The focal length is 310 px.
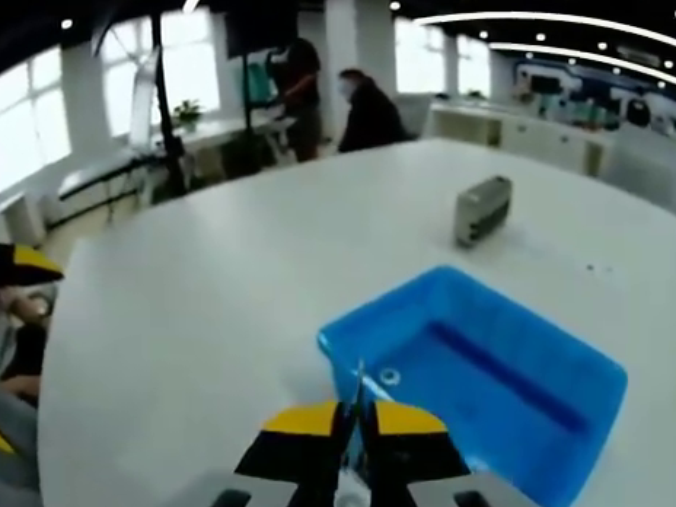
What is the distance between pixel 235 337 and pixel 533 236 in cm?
39.6

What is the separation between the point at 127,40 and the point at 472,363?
463.4cm

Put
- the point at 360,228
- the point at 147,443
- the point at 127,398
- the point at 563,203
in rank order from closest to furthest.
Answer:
the point at 147,443
the point at 127,398
the point at 360,228
the point at 563,203

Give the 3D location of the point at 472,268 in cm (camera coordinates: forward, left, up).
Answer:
(32.0, -14.9, -1.8)

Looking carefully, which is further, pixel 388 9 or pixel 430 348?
pixel 388 9

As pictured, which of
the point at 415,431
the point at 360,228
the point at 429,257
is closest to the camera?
the point at 415,431

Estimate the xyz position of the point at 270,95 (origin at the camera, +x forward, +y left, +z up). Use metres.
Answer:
(1.490, 0.376, 0.853)

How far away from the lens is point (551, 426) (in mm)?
147

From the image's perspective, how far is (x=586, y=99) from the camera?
118.98 inches

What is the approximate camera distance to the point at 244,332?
0.258 m

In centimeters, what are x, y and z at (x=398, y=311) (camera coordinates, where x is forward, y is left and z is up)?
(21.4, -4.3, -4.1)

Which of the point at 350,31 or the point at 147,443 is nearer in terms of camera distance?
the point at 147,443

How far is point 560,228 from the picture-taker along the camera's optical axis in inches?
15.43

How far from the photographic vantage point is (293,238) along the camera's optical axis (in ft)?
1.338

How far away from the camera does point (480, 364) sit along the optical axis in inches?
7.99

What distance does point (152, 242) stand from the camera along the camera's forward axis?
0.429 metres

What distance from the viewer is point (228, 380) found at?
8.33 inches

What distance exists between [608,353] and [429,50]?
5576 mm

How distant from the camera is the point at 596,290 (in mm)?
258

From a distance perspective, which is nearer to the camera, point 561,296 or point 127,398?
point 127,398

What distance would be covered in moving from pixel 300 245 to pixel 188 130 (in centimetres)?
259.2

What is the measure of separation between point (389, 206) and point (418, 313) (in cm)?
28.5

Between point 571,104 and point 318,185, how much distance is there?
4858mm
